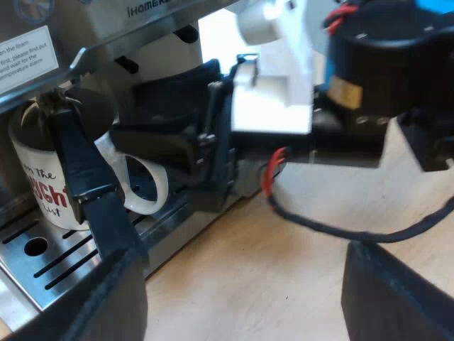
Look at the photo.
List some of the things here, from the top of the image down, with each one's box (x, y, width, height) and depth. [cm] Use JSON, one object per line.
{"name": "silver espresso machine", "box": [0, 0, 260, 331], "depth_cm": 25.0}
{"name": "white mug", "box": [9, 111, 159, 119], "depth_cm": 31.9}

